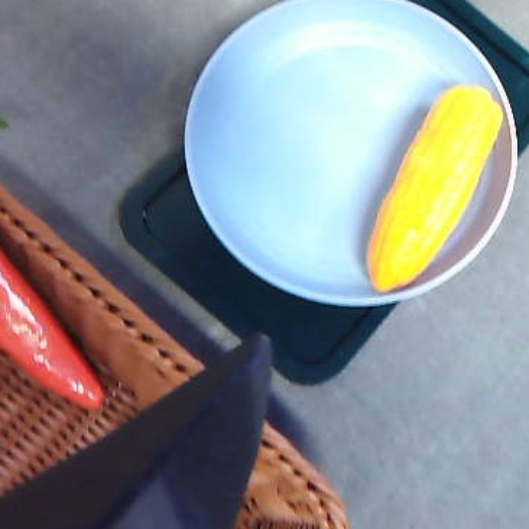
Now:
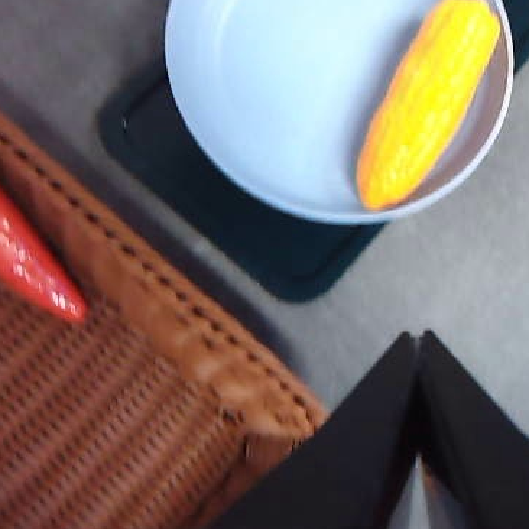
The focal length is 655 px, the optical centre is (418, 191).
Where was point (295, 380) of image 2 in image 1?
[308, 466]
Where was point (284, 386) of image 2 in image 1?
[296, 472]
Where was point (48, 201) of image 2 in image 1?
[70, 292]
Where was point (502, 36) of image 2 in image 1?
[505, 122]
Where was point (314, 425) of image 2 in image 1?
[328, 511]
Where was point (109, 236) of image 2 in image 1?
[128, 325]
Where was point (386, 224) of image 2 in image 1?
[397, 305]
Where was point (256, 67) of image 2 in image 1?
[270, 156]
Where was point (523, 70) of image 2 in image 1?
[527, 151]
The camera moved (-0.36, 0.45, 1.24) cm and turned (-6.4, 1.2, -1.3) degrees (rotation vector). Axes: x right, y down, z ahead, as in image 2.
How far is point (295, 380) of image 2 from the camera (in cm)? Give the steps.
Match in image 1: (308, 466)
Lens distortion: small
With the camera's turn undone = (308, 466) rotated by (6.4, -1.2, 1.3) degrees = (293, 382)
Disparity in x = 293 − 295 = -2 px, too small to triangulate
Depth by eye ≈ 32.1 cm
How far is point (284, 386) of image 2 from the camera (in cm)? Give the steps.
Match in image 1: (296, 472)
Lens distortion: small
With the camera's turn undone = (296, 472) rotated by (6.4, -1.2, 1.3) degrees = (282, 387)
Disparity in x = 282 − 284 = -2 px, too small to triangulate
Depth by eye ≈ 31.9 cm
